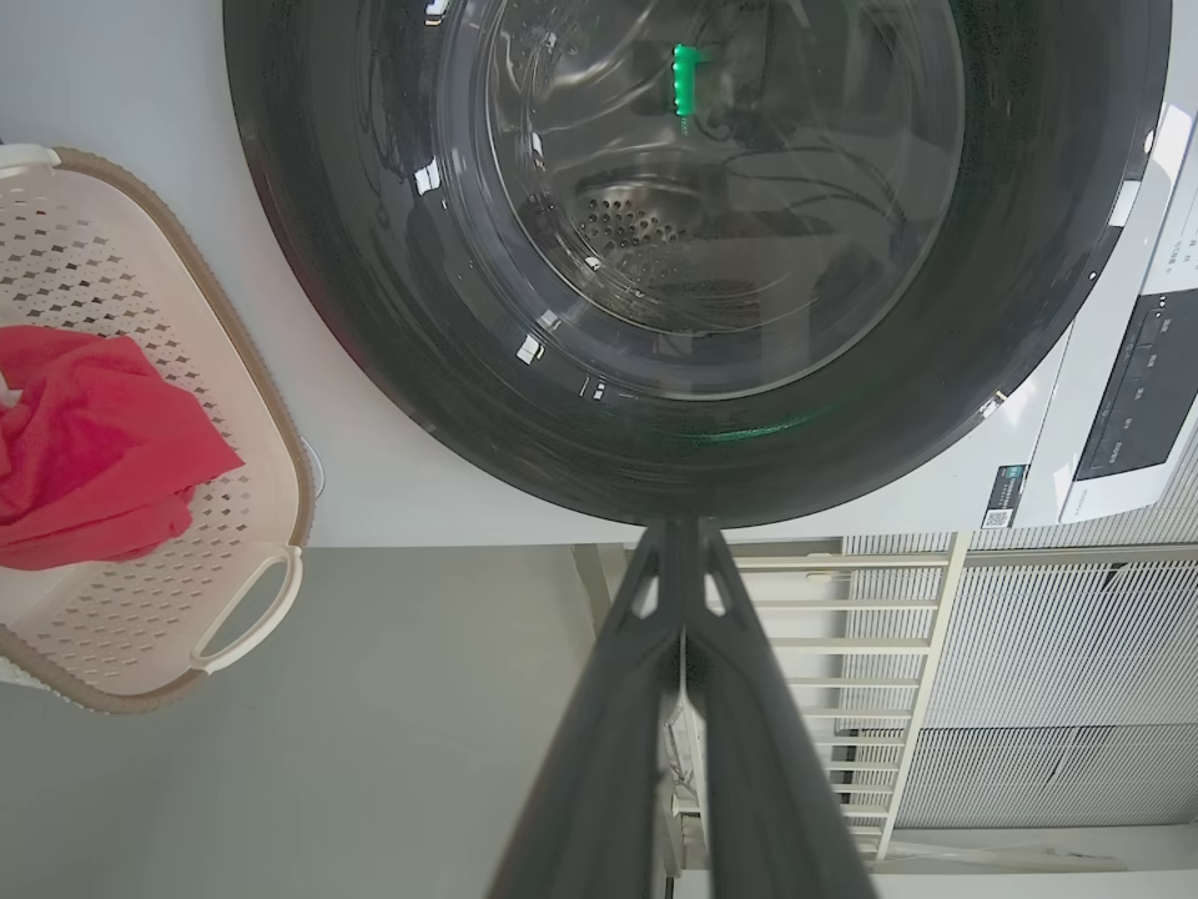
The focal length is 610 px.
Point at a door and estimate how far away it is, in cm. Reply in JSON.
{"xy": [381, 325], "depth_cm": 36.9}
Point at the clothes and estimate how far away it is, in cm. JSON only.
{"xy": [44, 463], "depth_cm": 30.4}
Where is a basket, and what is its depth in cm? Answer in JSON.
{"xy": [255, 373], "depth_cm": 42.6}
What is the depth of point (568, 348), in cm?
43.5
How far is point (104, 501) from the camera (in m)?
0.323
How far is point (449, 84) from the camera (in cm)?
35.0
